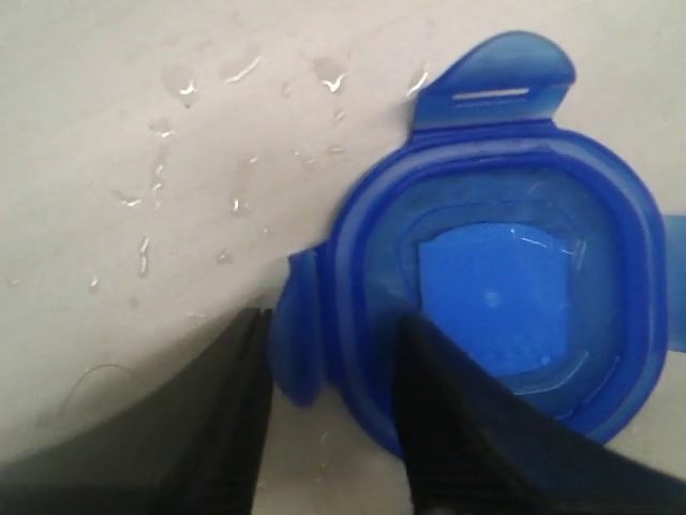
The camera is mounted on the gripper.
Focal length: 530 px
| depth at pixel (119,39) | 12.1 centimeters |
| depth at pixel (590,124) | 12.7 centimeters |
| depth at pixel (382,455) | 13.0 centimeters |
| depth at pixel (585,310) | 12.8 centimeters |
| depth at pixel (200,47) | 12.2 centimeters |
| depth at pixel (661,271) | 12.7 centimeters |
